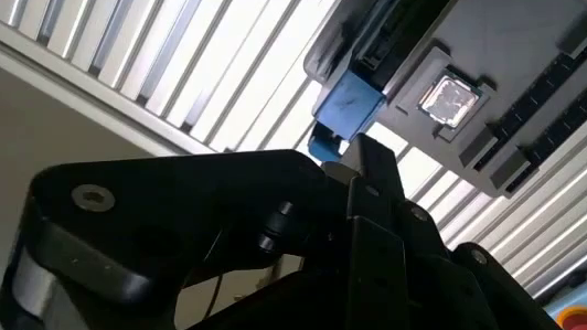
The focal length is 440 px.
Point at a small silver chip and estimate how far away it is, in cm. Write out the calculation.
Location: (448, 100)
Edge pixels: (435, 118), (464, 81)
Apparent span = sqrt((464 - 435)^2 + (118 - 81)^2) = 47 px
Physical span ≈ 3.5 cm
Depth = focal length * physical span / apparent span = 440 * 3.5 / 47 = 32.8 cm
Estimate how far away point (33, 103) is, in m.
0.355
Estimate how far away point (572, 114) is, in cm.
33.1
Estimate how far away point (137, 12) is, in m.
0.318
